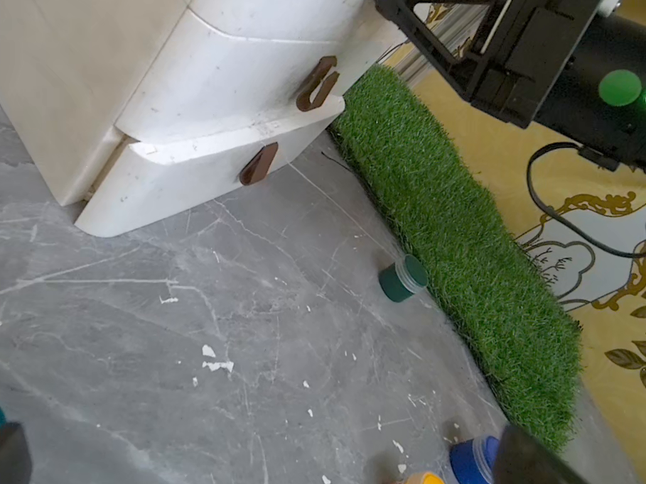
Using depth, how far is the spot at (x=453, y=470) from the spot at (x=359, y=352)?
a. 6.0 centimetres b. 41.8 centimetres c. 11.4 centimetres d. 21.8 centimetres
c
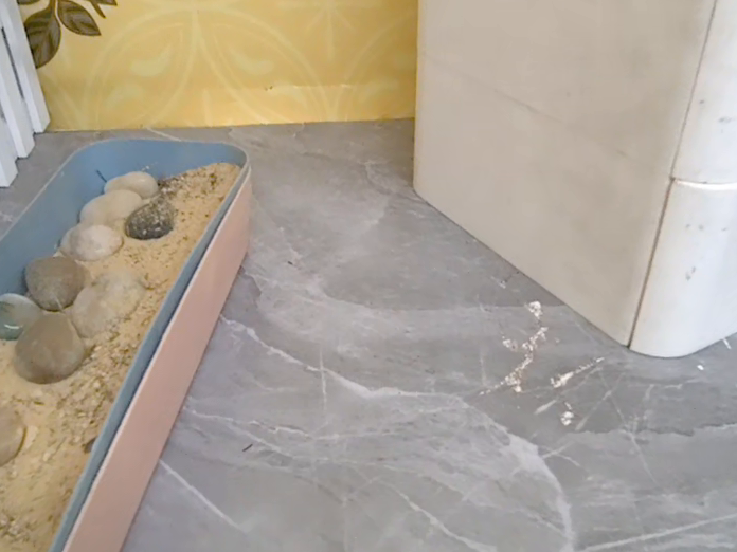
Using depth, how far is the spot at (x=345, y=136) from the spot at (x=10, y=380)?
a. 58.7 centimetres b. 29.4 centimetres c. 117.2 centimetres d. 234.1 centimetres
b
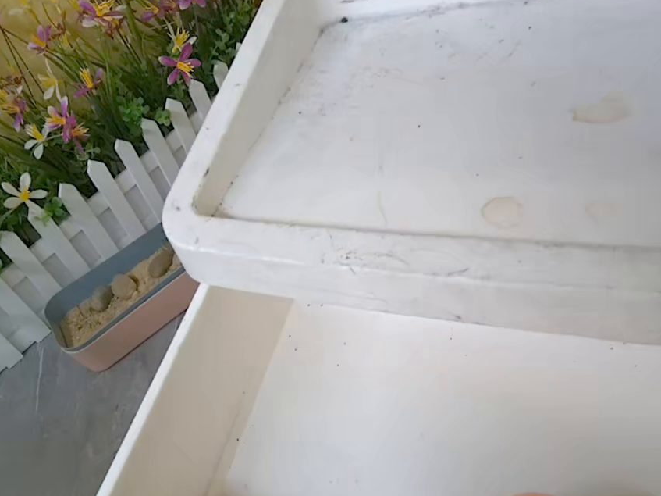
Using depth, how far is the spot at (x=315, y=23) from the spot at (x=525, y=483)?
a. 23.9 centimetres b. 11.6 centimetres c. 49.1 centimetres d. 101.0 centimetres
a
